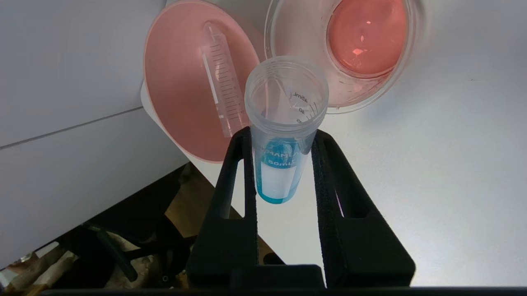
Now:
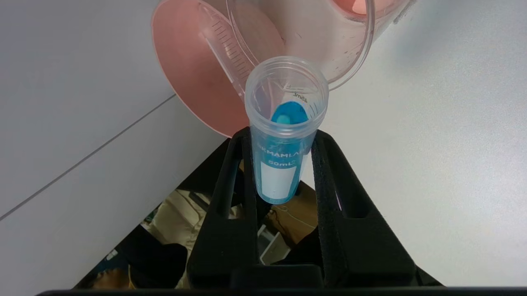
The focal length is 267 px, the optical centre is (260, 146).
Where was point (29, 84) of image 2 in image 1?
out of view
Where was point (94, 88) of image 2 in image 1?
[53, 70]
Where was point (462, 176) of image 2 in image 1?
[412, 234]
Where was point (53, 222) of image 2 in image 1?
out of view
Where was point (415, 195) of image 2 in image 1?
hidden
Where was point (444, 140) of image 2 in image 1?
[402, 197]
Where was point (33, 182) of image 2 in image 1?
out of view
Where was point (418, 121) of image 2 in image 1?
[383, 175]
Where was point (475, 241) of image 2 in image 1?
out of view
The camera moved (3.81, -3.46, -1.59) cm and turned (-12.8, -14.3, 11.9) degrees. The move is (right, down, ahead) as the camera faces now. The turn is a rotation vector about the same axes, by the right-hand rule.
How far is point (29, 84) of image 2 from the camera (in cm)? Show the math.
In image 1: out of view, so can't triangulate
Depth by eye ≈ 25.2 cm
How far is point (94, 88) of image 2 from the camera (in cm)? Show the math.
In image 1: (53, 70)
Lens distortion: small
With the camera's turn undone = (53, 70) rotated by (12.8, 14.3, -11.9) degrees = (119, 54)
Shift in y = 54 - 88 = -34 px
Pixels from centre = 54 - 146 = -92 px
Depth = (focal length × move down - pixels from centre × move ahead) / shift = (267 × (-3.46) - (-92) × (-1.59)) / (-34) = (-923.82 - 146.28) / (-34) = -1070.1 / (-34) = 31.5 cm
